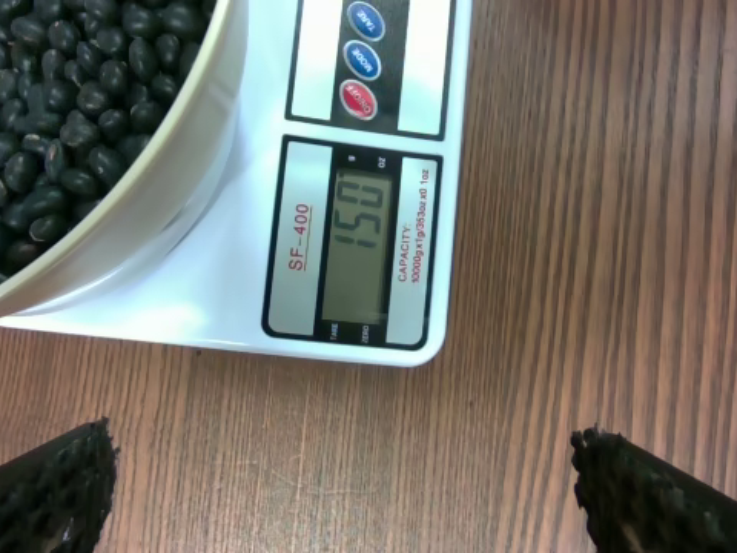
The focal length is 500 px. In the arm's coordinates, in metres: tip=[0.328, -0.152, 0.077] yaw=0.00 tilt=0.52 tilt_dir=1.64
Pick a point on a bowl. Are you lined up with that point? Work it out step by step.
Bowl: pixel (169, 182)
Going straight down, the gripper lands at: (365, 386)
Gap right in the image ≈ -0.038 m
Gap up in the image ≈ 0.053 m
Image right, in the arm's axes = (cos(yaw), sin(yaw)) = (cos(0.00), sin(0.00)) = (1.000, 0.000)
Image up, in the arm's axes = (-sin(yaw), cos(yaw)) = (0.000, 1.000)
Move = gap right · image right + gap up · image up = -0.038 · (1.000, 0.000) + 0.053 · (0.000, 1.000) = (-0.038, 0.053) m
New position = tip + move = (0.328, -0.152) + (-0.038, 0.053) = (0.290, -0.099) m
Distance to move = √((-0.038)² + 0.053²) = 0.065 m
Lined up (within 0.02 m)? 0.065 ≥ 0.02, so no
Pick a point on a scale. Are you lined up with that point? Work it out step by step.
Scale: pixel (306, 269)
Going straight down, the gripper lands at: (365, 386)
Gap right in the image ≈ -0.020 m
Gap up in the image ≈ 0.041 m
Image right, in the arm's axes = (cos(yaw), sin(yaw)) = (cos(0.00), sin(0.00)) = (1.000, 0.000)
Image up, in the arm's axes = (-sin(yaw), cos(yaw)) = (0.000, 1.000)
Move = gap right · image right + gap up · image up = -0.020 · (1.000, 0.000) + 0.041 · (0.000, 1.000) = (-0.020, 0.041) m
New position = tip + move = (0.328, -0.152) + (-0.020, 0.041) = (0.308, -0.111) m
Distance to move = √((-0.020)² + 0.041²) = 0.046 m
Lined up (within 0.02 m)? 0.046 ≥ 0.02, so no
